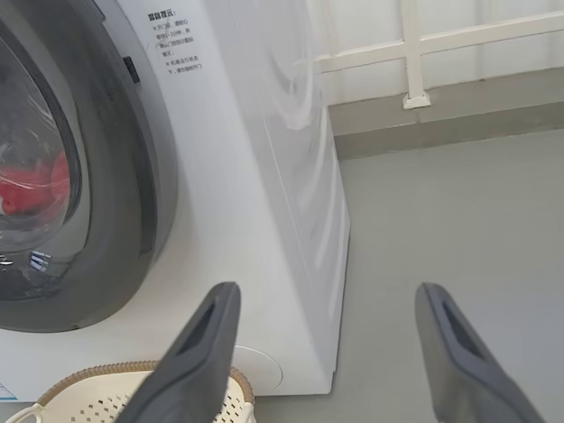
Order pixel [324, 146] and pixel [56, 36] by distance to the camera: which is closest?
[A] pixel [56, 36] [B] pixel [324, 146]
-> [A]
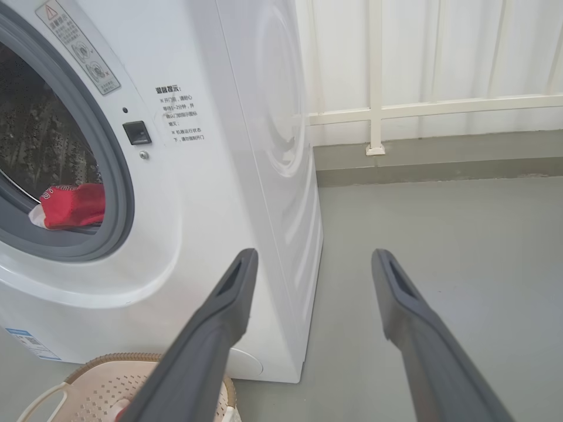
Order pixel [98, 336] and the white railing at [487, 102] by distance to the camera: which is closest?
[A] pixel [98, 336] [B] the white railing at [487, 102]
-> [A]
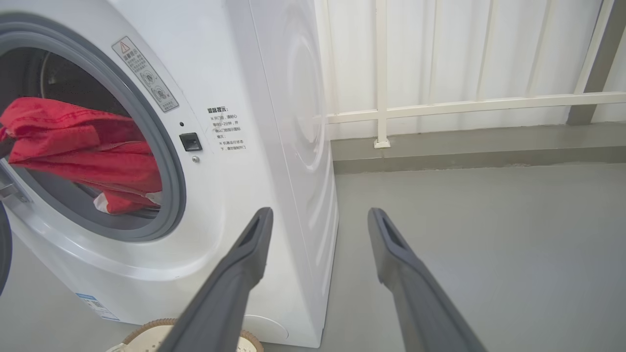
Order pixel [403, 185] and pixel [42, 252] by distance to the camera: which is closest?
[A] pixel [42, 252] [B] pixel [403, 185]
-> [A]
